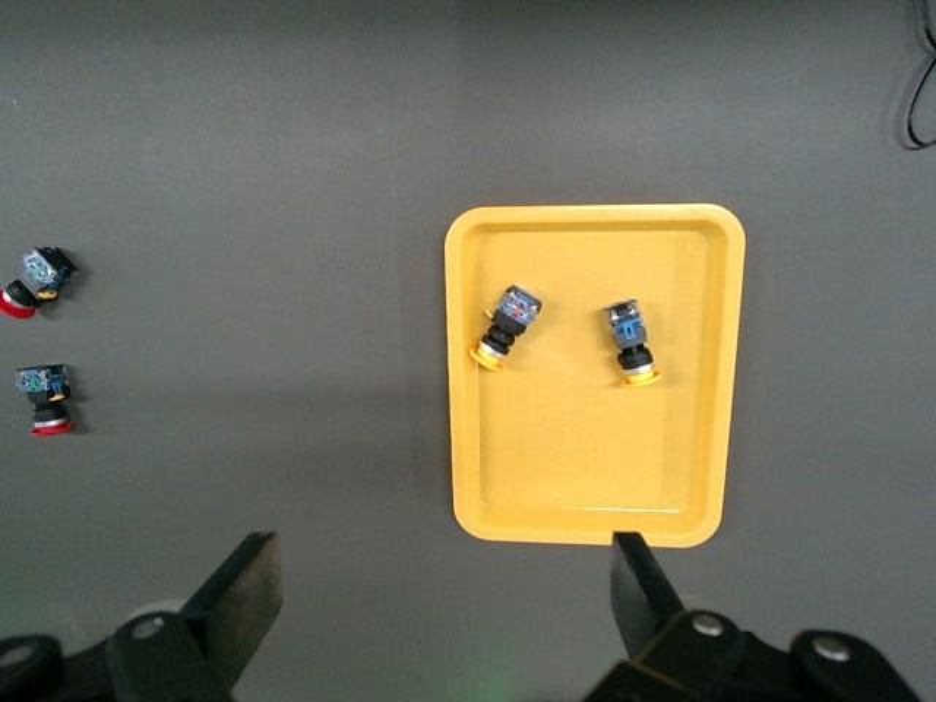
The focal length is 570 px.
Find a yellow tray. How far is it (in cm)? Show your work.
Position in the image: (566, 457)
Edges: (594, 206), (594, 543)
Apparent size = 543 - 206 = 337 px
Actual size ≈ 33.3 cm
Depth = focal length * actual size / apparent size = 570 * 33.3 / 337 = 56.3 cm
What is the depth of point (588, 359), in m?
0.561
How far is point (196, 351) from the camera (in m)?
0.609
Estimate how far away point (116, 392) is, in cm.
63.3
